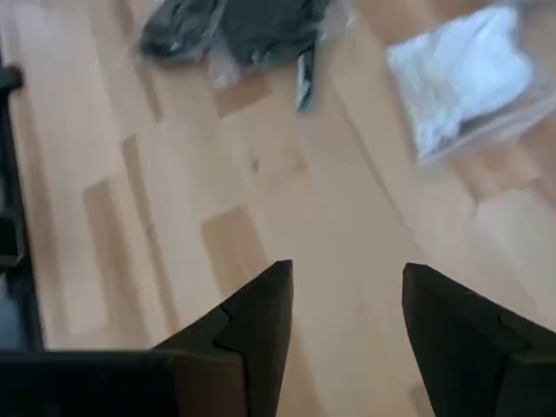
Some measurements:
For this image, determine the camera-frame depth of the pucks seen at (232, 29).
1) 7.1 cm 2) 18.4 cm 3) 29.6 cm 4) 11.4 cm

3

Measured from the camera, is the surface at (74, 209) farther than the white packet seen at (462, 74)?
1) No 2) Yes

2

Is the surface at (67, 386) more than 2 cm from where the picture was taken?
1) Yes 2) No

1

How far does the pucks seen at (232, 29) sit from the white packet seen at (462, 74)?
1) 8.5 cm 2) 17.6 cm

2

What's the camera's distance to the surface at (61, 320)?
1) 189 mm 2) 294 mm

2

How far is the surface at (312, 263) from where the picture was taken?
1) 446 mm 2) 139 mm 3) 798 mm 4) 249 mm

4

